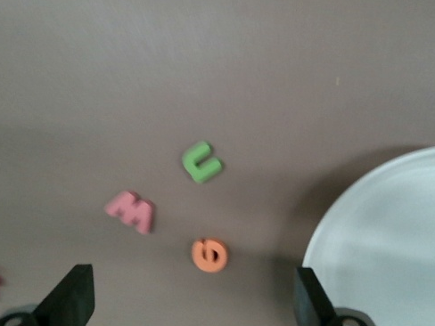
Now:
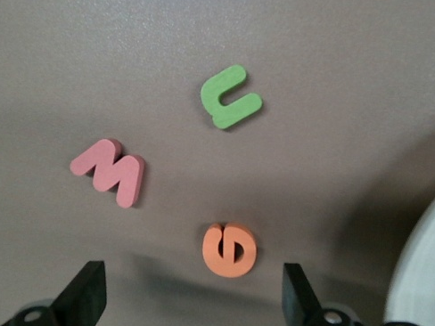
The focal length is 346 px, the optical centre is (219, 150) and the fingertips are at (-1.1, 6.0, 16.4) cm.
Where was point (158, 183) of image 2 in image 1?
[162, 217]
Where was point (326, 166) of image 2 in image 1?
[265, 199]
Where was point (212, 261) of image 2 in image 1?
[199, 262]
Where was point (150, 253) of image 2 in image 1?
[160, 261]
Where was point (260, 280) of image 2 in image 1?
[231, 272]
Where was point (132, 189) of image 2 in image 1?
[146, 221]
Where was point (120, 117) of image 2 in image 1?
[134, 176]
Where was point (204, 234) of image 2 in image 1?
[192, 246]
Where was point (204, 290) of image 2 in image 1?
[195, 282]
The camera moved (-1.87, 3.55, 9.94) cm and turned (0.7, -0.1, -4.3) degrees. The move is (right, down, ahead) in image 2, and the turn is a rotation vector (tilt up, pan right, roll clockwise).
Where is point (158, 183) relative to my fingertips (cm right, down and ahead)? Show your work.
Match in image 1: (162, 217)
Lens distortion: small
Without the rotation = (162, 217) rotated by (-0.7, 0.1, 4.3) degrees = (157, 217)
Parallax in y = 217 - 183 = 34 px
Pixels from centre = 217 - 150 = 67 px
Depth = (focal length * move down - pixels from centre * move ahead) / parallax = (346 * 3.55 - 67 * 9.94) / 34 = (1228.3 - 665.98) / 34 = 562.32 / 34 = 16.5 cm
Right of the camera = (x - centre x) * depth / focal length = (158 - 219) * 16.5 / 346 = -2.9 cm
Down from the camera = (y - centre y) * depth / focal length = (183 - 150) * 16.5 / 346 = 1.6 cm
From the fingertips = (right, down, depth) - fingertips = (-2.9, 1.6, 16.5) - (-1.1, 6.0, 16.4) = (-1.8, -4.4, 0.1) cm
Between the fingers? no
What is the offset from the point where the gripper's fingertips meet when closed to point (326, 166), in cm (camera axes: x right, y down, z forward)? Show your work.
Match in image 1: (265, 199)
Lens distortion: small
Without the rotation = (265, 199) rotated by (-0.7, 0.1, 4.3) degrees = (262, 207)
Parallax in x = 262 - 326 = -64 px
Pixels from centre = 262 - 219 = 43 px
Depth = (focal length * move right - pixels from centre * move ahead) / parallax = (346 * (-1.87) - 43 * 9.94) / (-64) = (-647.02 - 427.42) / (-64) = -1074.44 / (-64) = 16.8 cm
Right of the camera = (x - centre x) * depth / focal length = (326 - 219) * 16.8 / 346 = 5.2 cm
Down from the camera = (y - centre y) * depth / focal length = (166 - 150) * 16.8 / 346 = 0.8 cm
From the fingertips = (right, down, depth) - fingertips = (5.2, 0.8, 16.8) - (-1.1, 6.0, 16.4) = (6.3, -5.2, 0.4) cm
Between the fingers? no
